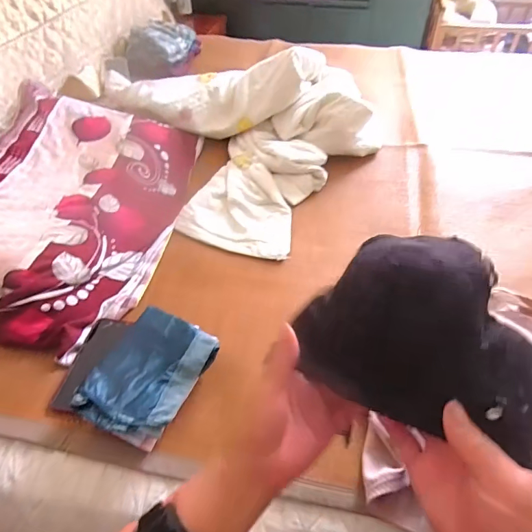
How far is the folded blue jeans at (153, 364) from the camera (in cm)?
58.0
